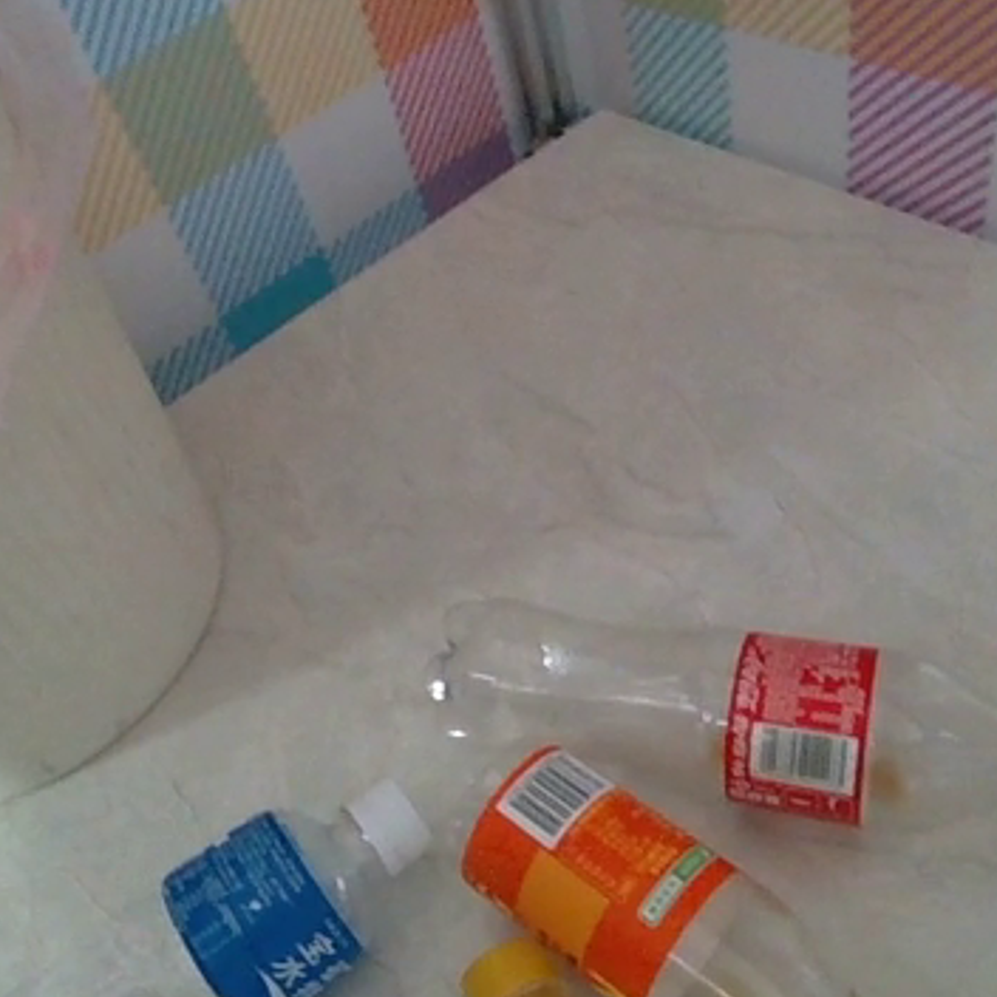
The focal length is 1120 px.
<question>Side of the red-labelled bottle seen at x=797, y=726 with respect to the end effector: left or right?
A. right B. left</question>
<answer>A</answer>
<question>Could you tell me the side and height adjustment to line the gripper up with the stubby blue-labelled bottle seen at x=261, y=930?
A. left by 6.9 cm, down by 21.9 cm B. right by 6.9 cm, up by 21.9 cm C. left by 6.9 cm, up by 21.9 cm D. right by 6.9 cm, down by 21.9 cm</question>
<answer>A</answer>
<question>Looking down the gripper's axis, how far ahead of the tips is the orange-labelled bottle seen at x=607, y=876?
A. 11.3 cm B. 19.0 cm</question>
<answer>B</answer>
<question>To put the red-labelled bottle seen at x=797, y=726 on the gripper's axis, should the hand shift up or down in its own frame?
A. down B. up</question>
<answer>A</answer>
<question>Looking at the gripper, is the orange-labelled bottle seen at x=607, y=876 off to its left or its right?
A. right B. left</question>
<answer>A</answer>
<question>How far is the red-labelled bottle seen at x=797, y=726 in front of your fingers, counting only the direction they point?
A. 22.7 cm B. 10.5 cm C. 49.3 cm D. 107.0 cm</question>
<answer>A</answer>
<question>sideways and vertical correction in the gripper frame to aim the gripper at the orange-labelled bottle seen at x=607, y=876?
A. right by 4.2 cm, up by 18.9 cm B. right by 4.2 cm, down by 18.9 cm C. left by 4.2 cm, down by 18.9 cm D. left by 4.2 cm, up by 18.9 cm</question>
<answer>B</answer>
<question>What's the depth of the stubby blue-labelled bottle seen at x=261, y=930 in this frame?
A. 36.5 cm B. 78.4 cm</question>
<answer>A</answer>
